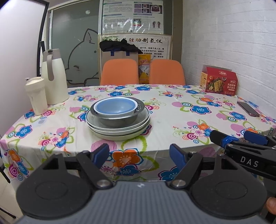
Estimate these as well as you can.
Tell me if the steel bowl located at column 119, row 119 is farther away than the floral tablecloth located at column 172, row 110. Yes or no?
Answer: No.
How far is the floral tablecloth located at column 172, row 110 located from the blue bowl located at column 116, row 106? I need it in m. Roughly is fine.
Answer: 0.21 metres.
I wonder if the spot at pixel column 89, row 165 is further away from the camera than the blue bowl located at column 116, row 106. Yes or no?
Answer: No.
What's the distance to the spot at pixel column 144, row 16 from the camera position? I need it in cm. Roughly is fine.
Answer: 129 centimetres.
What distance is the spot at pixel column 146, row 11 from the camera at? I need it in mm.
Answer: 1259 millimetres.
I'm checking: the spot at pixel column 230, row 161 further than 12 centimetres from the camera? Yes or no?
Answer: No.
